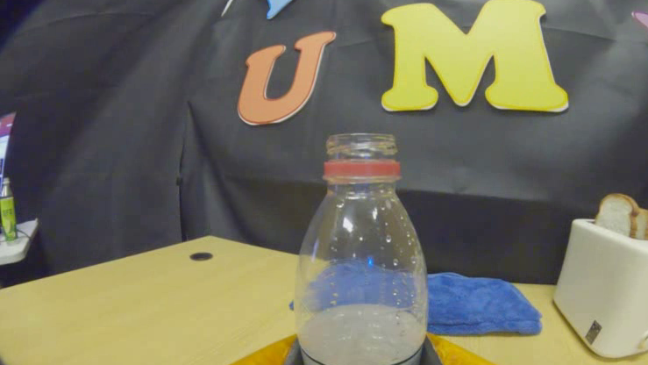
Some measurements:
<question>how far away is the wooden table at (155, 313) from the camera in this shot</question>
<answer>About 31.2 centimeters.</answer>
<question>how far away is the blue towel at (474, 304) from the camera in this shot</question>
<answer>About 30.6 centimeters.</answer>
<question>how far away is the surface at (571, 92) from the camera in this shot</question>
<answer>About 34.2 centimeters.</answer>
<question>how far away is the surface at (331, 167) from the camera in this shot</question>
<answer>About 11.1 centimeters.</answer>
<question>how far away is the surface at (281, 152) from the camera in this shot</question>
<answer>About 66.9 centimeters.</answer>
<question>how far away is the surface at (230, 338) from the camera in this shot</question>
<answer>About 26.5 centimeters.</answer>
